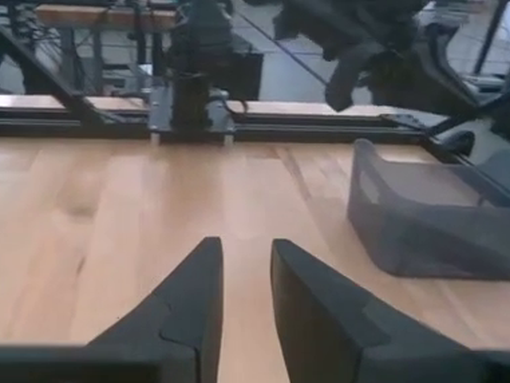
Counting only the direction the gripper points, the grey bin at pixel (494, 220) is ahead of the jaw tips by 24.0 centimetres.
The sideways correction needed to align the end effector with the grey bin at pixel (494, 220) is 23.5 centimetres to the right.
